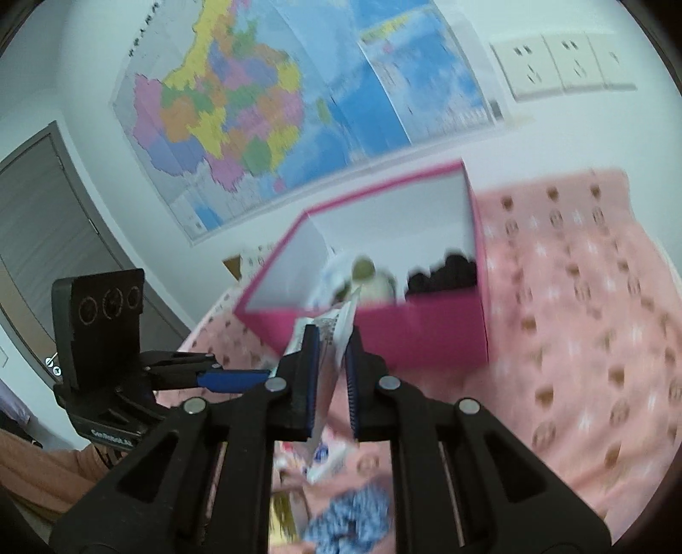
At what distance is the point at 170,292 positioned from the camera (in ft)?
4.388

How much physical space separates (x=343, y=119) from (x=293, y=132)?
9.9 cm

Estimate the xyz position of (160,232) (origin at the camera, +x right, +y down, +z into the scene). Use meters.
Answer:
(-0.691, -0.145, 0.902)

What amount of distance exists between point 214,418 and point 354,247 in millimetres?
443

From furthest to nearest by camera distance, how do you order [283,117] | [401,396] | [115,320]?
[283,117], [115,320], [401,396]

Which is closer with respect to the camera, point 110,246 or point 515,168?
point 515,168

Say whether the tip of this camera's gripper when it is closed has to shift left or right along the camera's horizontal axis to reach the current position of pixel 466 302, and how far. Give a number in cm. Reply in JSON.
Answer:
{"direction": "right", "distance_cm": 9.2}

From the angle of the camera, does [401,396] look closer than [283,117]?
Yes

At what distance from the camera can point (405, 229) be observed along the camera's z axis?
16.57 inches

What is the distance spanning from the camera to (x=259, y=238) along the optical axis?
2.134ft

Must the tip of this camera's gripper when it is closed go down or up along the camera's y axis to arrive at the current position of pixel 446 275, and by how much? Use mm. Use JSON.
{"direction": "up", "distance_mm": 29}

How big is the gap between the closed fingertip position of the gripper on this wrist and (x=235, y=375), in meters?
0.086

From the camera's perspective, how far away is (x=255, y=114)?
417 mm

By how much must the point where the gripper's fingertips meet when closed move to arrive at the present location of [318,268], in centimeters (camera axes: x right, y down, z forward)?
(-2.3, -3.6, 35.6)

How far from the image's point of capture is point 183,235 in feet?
2.704

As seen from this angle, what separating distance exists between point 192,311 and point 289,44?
1408mm

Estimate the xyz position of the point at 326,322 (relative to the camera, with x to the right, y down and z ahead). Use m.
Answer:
(-0.002, 0.026, 0.122)

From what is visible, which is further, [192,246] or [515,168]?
[192,246]

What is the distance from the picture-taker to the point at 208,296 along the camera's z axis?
1.073 meters

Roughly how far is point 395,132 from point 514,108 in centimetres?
18.9

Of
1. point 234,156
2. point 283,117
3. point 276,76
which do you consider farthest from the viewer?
point 234,156

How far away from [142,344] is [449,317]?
1616mm

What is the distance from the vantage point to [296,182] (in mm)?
489

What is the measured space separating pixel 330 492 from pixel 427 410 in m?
0.200

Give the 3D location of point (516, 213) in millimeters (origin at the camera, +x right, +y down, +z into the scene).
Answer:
(273, -80, 308)

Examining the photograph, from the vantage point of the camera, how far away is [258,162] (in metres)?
0.490

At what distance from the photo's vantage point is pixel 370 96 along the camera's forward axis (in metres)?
0.324
